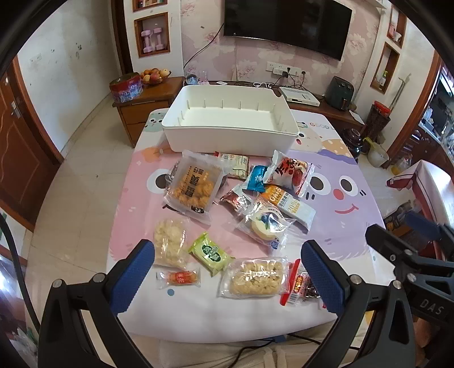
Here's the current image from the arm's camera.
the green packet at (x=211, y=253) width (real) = 4cm
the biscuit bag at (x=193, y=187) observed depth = 30cm
